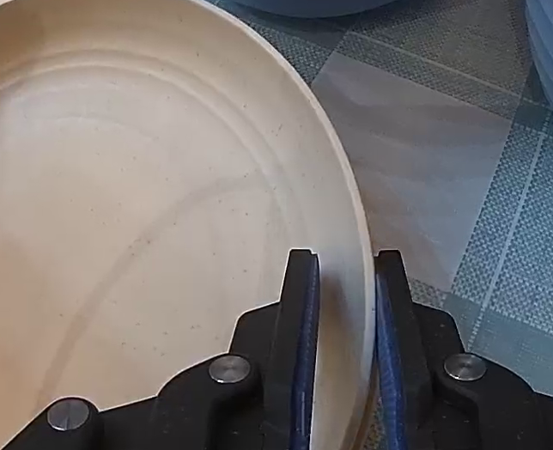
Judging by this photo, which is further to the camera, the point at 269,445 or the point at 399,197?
the point at 399,197

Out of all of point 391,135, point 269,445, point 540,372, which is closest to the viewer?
point 269,445

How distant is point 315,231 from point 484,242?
2.73 inches

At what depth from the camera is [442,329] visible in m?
0.089

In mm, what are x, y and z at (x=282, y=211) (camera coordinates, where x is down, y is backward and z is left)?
(-4, -148, -2)

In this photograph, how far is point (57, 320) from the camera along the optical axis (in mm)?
165

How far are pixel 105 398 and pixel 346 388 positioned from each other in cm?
8.2

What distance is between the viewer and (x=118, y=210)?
0.556 ft

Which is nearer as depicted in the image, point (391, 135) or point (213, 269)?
point (213, 269)

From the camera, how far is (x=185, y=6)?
15.2 centimetres

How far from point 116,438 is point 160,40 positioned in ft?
0.428

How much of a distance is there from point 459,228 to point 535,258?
0.029 metres

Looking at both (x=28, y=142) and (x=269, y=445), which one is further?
(x=28, y=142)

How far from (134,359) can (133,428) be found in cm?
8.3

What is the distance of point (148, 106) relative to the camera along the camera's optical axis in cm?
17.0

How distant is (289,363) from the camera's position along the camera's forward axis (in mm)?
85

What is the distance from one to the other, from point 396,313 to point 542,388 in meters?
0.092

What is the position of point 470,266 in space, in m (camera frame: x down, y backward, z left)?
(0.015, -0.168, -0.064)

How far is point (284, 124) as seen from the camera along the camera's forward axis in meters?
0.146

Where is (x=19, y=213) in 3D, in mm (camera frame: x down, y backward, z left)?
(-1, -176, 94)

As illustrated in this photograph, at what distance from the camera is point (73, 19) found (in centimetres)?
16.9

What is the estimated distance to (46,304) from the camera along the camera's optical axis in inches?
6.59

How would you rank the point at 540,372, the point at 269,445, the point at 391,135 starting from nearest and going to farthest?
the point at 269,445 → the point at 540,372 → the point at 391,135
